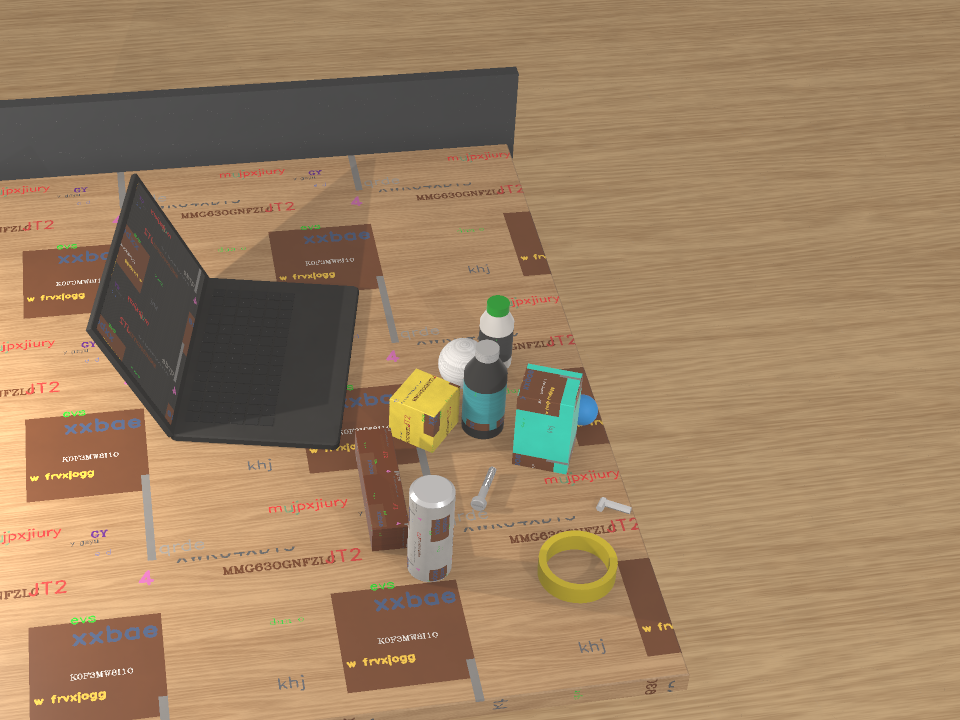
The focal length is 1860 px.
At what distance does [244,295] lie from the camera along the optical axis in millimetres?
2545

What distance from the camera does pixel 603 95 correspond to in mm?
4170

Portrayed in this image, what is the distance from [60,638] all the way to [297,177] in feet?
3.001

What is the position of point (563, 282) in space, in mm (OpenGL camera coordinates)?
(165, 153, -3670)

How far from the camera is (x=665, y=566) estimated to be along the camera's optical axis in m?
3.122

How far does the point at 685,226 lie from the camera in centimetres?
382.5

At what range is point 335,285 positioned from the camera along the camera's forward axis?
8.436 feet

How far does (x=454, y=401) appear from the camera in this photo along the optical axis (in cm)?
235.6

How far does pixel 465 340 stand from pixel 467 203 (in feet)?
1.272

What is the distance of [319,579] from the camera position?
7.174ft

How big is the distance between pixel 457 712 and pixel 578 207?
1.933 m

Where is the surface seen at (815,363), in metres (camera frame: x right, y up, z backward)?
(0.637, -0.007, -3.526)

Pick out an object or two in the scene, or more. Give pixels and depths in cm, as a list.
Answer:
- bottle (484, 392): 232.1 cm
- box (381, 489): 224.7 cm

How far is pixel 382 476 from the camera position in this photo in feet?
7.425

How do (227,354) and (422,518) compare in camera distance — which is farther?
(227,354)

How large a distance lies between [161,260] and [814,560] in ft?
4.262

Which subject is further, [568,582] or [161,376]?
[161,376]

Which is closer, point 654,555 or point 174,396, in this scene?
point 174,396
